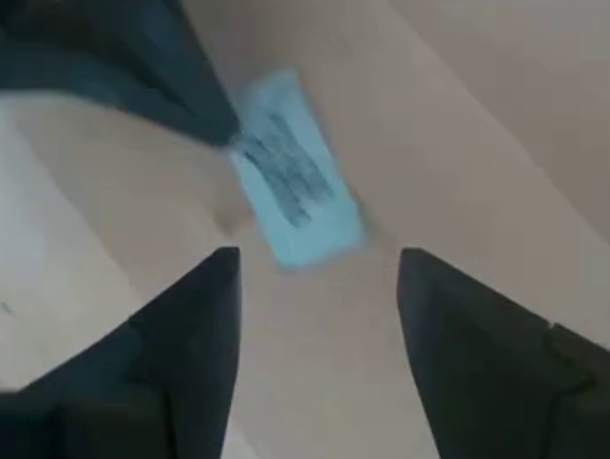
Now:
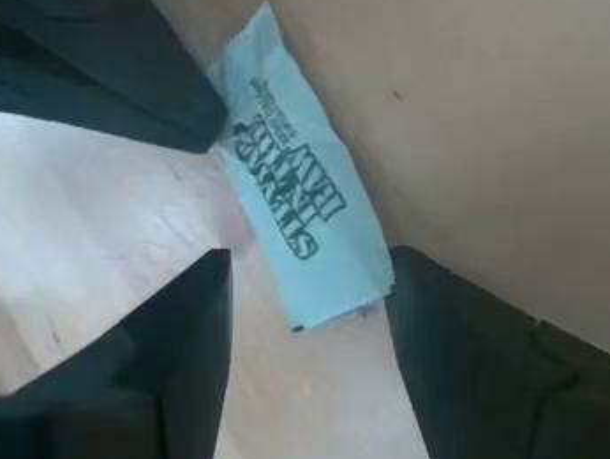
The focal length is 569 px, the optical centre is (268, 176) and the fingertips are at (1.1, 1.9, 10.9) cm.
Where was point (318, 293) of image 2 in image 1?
[307, 248]
